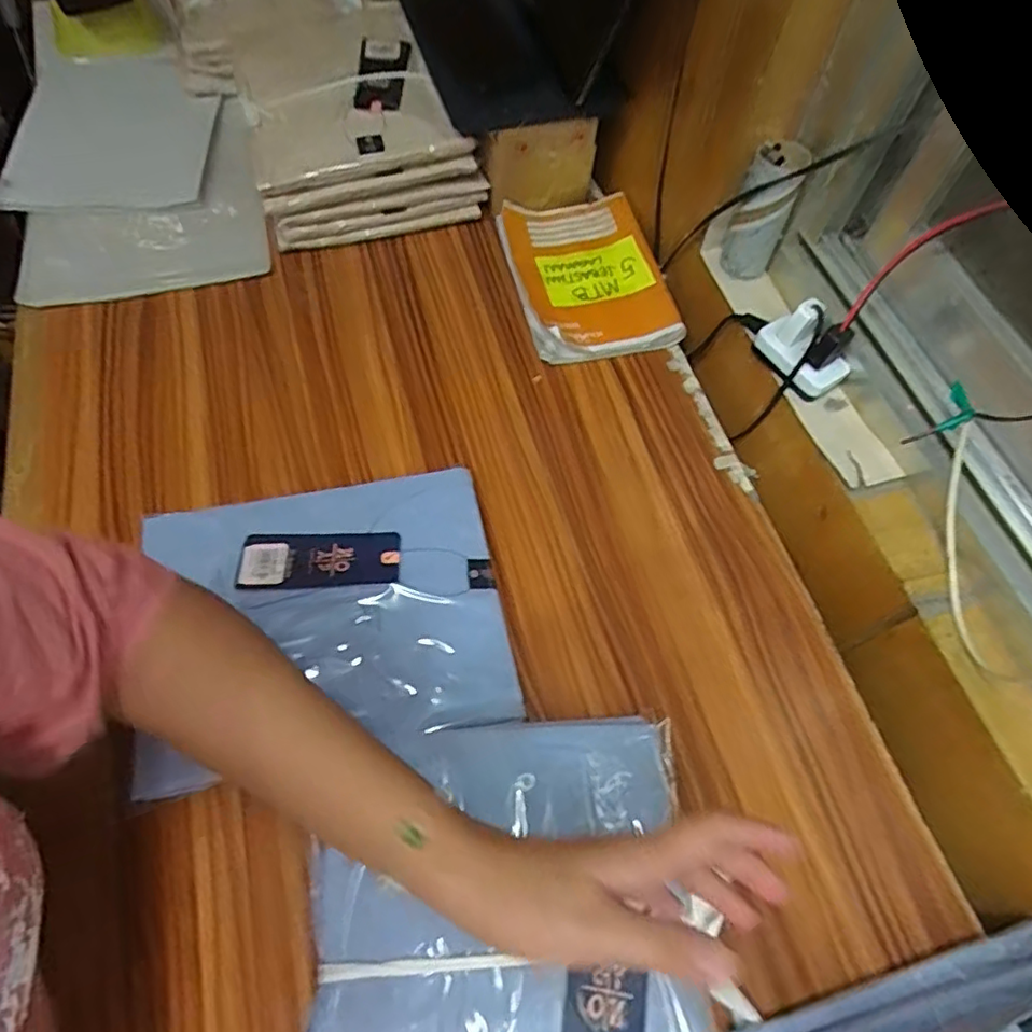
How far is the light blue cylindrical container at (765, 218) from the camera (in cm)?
54.1
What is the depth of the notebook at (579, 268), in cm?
66.5
